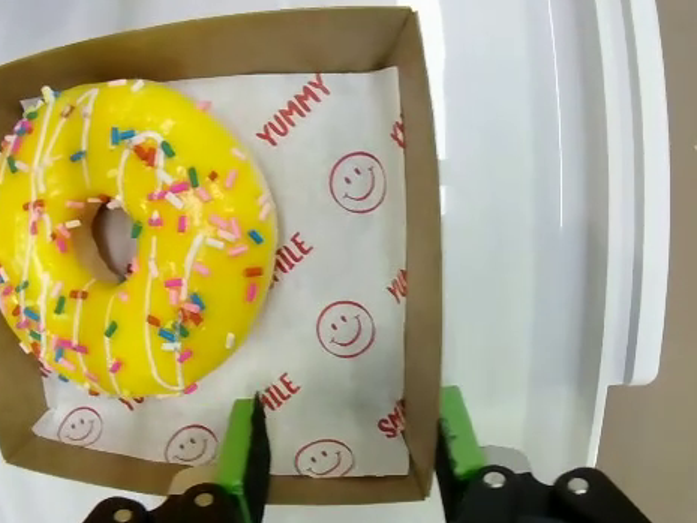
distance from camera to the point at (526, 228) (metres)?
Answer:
About 0.155 meters
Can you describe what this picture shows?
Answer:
A gripper with green-padded fingers is at the edge of an open brown box holding a yellow donut with white icing lines and colourful sprinkles on printed paper.
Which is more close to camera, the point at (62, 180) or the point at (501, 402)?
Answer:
The point at (62, 180)
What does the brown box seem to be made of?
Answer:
Cardboard
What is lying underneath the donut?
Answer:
The donut is lying on a sheet of white paper printed with red words and smiley faces.
